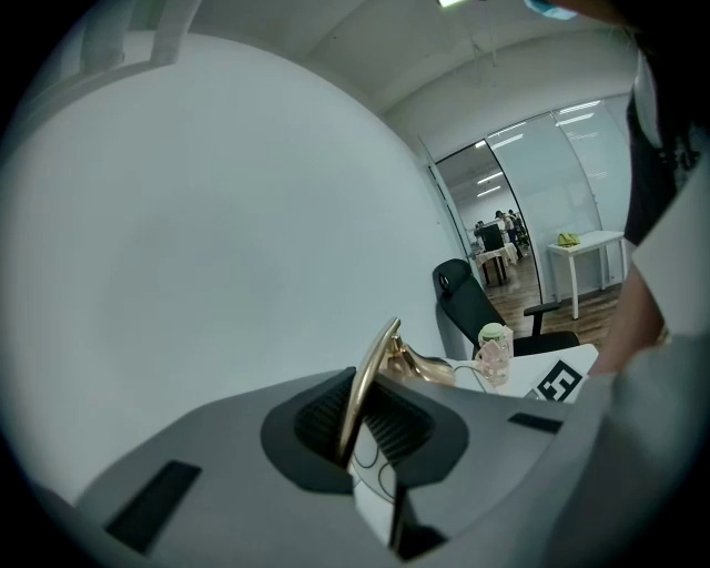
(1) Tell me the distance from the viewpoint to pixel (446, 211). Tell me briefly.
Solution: Estimated at 1.818 m.
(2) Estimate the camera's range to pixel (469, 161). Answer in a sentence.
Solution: Pixel (469, 161) sits about 3.471 m away.
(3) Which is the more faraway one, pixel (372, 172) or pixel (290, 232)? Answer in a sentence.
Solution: Pixel (372, 172), it's more distant.
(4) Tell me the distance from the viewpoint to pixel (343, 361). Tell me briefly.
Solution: 0.327 m or so.
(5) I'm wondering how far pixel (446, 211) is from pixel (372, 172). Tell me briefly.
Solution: approx 1.632 m
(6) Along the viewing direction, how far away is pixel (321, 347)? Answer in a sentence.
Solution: It's 0.300 m away.
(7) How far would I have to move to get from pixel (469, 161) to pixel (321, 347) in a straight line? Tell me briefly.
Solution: 5.736 m or so.
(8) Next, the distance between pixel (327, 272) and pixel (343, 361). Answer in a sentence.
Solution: It comes to 0.190 m.
